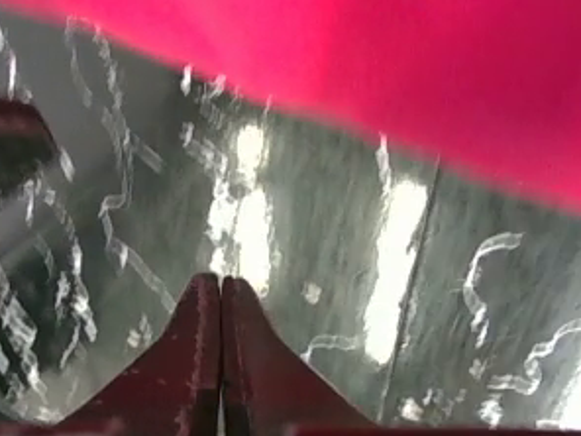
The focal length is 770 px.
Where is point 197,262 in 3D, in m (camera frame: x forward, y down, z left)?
(0.262, 0.015, 0.032)

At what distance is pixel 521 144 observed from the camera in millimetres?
148

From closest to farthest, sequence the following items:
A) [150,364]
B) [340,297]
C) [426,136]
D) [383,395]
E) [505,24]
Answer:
[150,364]
[505,24]
[426,136]
[340,297]
[383,395]

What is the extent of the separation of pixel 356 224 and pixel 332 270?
0.90 inches

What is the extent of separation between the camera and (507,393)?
0.21 m

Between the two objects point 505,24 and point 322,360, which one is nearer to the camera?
point 505,24

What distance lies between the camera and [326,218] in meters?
0.21

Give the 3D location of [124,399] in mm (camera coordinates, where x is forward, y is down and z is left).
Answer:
(89, 21, 19)

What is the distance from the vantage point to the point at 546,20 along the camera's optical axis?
0.431 feet

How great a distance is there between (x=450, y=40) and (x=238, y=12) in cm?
4.7

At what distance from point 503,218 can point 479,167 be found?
2.4cm

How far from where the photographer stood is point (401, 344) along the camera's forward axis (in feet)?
0.75

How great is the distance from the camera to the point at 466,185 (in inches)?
6.92

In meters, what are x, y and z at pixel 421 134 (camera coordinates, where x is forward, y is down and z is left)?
(0.158, -0.017, -0.026)

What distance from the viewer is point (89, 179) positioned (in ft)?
0.89

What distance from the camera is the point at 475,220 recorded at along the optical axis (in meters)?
0.18

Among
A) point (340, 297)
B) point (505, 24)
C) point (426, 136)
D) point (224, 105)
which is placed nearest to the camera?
point (505, 24)

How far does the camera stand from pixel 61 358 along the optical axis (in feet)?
1.33

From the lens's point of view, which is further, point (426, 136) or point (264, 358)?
point (426, 136)

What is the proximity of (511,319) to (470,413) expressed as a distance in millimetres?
46

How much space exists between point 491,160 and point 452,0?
3.4 cm

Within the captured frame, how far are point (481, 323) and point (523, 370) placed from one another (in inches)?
0.67

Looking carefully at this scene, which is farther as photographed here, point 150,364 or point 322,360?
point 322,360
